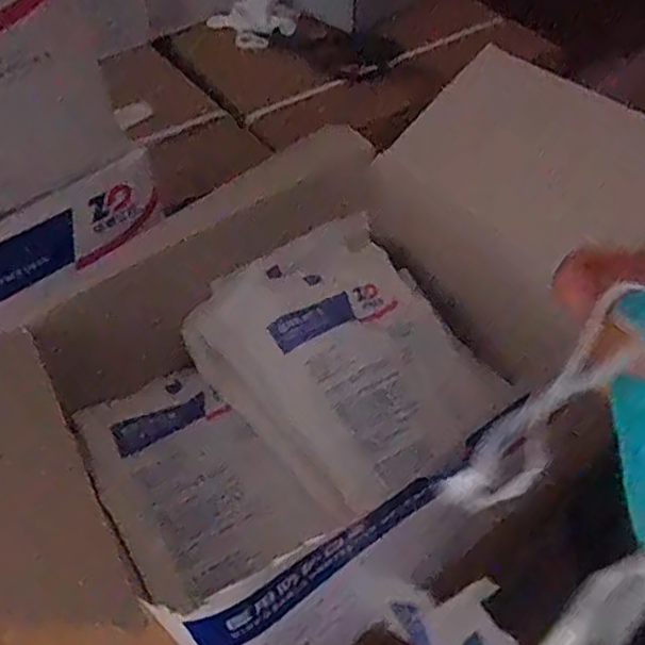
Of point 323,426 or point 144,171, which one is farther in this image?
point 144,171

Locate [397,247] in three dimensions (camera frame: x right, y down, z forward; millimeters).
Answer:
(55, -55, 483)

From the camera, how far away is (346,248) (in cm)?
47.0

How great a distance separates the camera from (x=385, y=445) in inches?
15.20

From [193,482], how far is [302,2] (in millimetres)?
757

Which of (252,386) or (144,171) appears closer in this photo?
(252,386)

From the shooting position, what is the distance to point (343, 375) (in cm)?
40.6

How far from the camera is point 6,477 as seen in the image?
44.6 cm

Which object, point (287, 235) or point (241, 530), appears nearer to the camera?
point (241, 530)

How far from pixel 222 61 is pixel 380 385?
65.5 centimetres

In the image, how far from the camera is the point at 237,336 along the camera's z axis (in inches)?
16.90

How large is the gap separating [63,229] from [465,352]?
0.948 feet

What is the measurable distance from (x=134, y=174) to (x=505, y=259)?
264 millimetres

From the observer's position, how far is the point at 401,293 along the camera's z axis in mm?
460

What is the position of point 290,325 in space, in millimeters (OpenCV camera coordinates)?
(-21, 2, 423)

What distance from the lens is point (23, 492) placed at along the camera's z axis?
1.460 ft

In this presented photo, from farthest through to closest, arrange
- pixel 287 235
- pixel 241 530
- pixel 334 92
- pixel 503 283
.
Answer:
pixel 334 92, pixel 287 235, pixel 503 283, pixel 241 530

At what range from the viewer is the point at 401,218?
46.3 centimetres

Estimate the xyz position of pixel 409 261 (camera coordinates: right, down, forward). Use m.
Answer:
(0.063, -0.045, 0.484)

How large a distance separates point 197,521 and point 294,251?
0.193 meters

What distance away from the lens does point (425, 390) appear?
0.414 meters

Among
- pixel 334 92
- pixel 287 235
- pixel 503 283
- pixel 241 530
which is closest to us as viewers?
pixel 241 530
